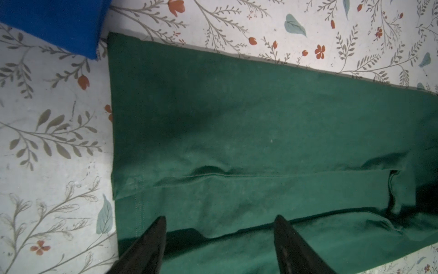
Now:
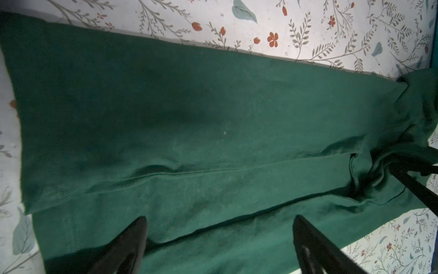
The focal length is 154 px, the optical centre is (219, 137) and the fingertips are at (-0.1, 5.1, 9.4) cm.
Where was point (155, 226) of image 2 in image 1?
[206, 222]
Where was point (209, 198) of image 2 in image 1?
[252, 201]
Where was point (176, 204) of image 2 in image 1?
[224, 203]
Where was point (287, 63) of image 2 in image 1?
[333, 78]
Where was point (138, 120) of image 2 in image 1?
[201, 125]
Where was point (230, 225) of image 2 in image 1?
[269, 229]
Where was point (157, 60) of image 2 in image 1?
[219, 72]
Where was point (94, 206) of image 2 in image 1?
[158, 198]
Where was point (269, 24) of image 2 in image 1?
[318, 37]
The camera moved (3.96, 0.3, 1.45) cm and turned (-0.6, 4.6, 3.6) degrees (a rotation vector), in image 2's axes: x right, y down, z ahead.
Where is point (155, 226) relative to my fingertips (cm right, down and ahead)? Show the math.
Match in image 1: (206, 222)
Lens distortion: small
Corrected for the turn = (206, 222) rotated by (0.6, -4.6, -3.6) degrees = (199, 222)
Disparity in x = 199 - 155 = 44 px
Pixels from centre = 199 - 219 = -20 px
Depth = (focal length · move right - pixels from centre · move ahead) / disparity = (154 · 3.96 - (-20) · 1.45) / 44 = (609.84 - (-29)) / 44 = 638.84 / 44 = 14.5 cm
Right of the camera ≈ -6.0 cm
Down from the camera ≈ 7.9 cm
Offset = (right, down, depth) - fingertips = (-6.0, 7.9, 14.5) - (-0.1, 5.1, 9.4) = (-5.9, 2.8, 5.1) cm
Between the fingers? no
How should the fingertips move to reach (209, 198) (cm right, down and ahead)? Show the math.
Match in image 1: (252, 201)
Lens distortion: small
Corrected for the turn = (252, 201) rotated by (0.6, -4.6, -3.6) degrees = (243, 196)
Disparity in x = 243 - 209 = 34 px
Pixels from centre = 243 - 219 = 24 px
Depth = (focal length · move right - pixels from centre · move ahead) / disparity = (154 · 3.96 - 24 · 1.45) / 34 = (609.84 - 34.8) / 34 = 575.04 / 34 = 16.9 cm
Right of the camera ≈ -1.0 cm
Down from the camera ≈ 6.3 cm
Offset = (right, down, depth) - fingertips = (-1.0, 6.3, 16.9) - (-0.1, 5.1, 9.4) = (-0.9, 1.2, 7.5) cm
Between the fingers? no
